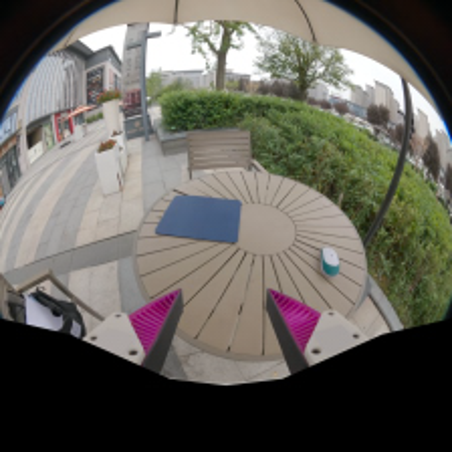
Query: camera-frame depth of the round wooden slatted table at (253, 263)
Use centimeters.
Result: Around 46.4 cm.
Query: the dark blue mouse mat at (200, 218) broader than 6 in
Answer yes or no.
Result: Yes.
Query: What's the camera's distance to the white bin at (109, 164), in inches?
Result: Around 70.8 in.
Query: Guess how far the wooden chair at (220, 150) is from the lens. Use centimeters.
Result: Around 120.7 cm.
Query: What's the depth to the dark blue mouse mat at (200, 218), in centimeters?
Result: Around 57.2 cm.
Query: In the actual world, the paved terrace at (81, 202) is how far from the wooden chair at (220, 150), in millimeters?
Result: Around 2125 mm.
